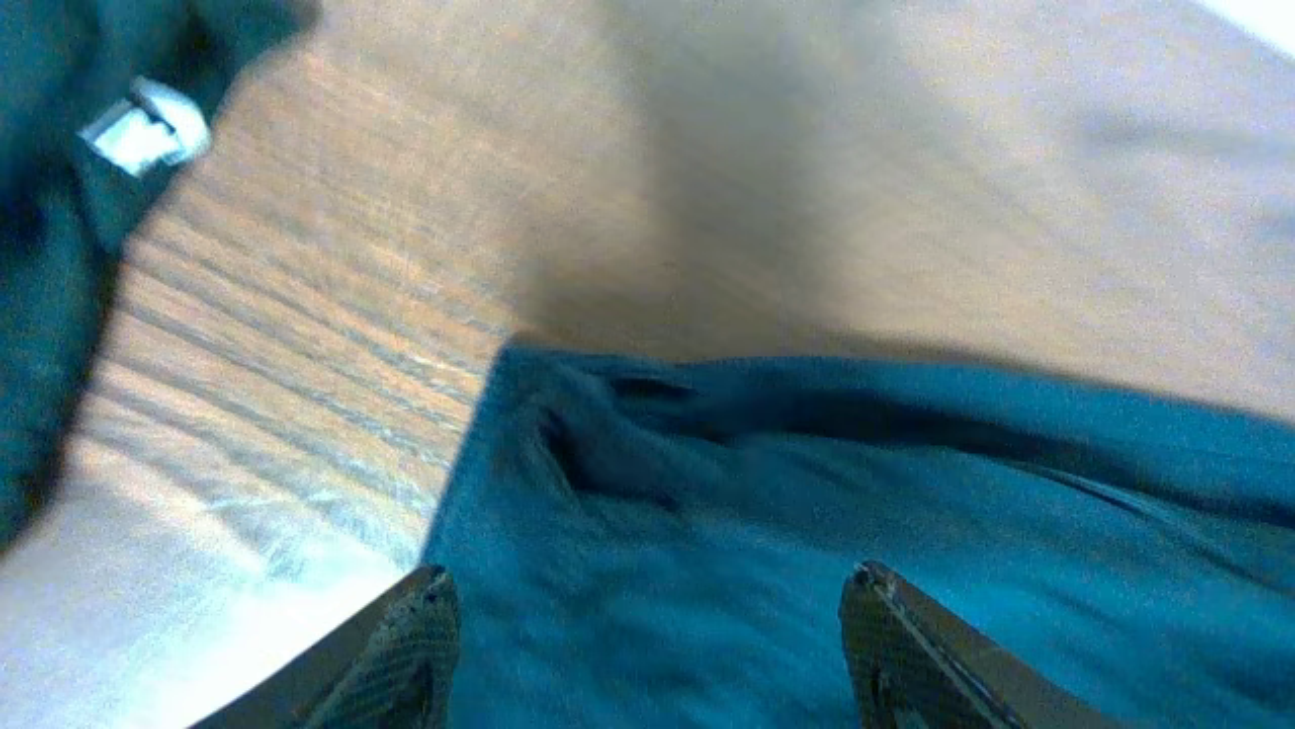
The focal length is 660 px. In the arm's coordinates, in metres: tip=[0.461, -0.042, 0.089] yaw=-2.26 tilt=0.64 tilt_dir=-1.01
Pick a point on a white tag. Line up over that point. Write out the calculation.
White tag: pixel (148, 130)
Going straight down, the gripper lands at: (572, 531)
Gap right in the picture ≈ -0.116 m
Gap up in the picture ≈ 0.106 m
Picture right, in the arm's axes = (cos(yaw), sin(yaw)) = (cos(-2.26), sin(-2.26)) = (-0.636, -0.772)
Picture up, in the arm's axes = (-sin(yaw), cos(yaw)) = (0.772, -0.636)
Move = gap right · picture right + gap up · picture up = -0.116 · (-0.636, -0.772) + 0.106 · (0.772, -0.636) = (0.156, 0.022) m
New position = tip + move = (0.461, -0.042) + (0.156, 0.022) = (0.617, -0.020) m
Distance to move = √(0.156² + 0.022²) = 0.158 m
Already lined up (within 0.02 m)? 0.158 ≥ 0.02, so no
